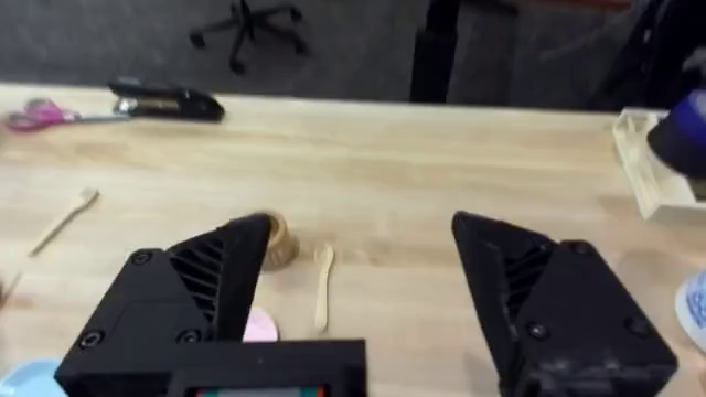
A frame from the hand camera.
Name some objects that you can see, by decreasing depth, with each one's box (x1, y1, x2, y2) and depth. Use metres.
1. black office chair: [190, 0, 309, 74], 2.291 m
2. pink scissors: [4, 98, 129, 132], 0.668 m
3. black stapler: [108, 77, 225, 121], 0.653 m
4. white tray: [612, 108, 706, 225], 0.540 m
5. wooden spoon: [314, 244, 335, 334], 0.505 m
6. brown tape roll: [260, 211, 299, 271], 0.472 m
7. pink plate: [243, 308, 278, 342], 0.438 m

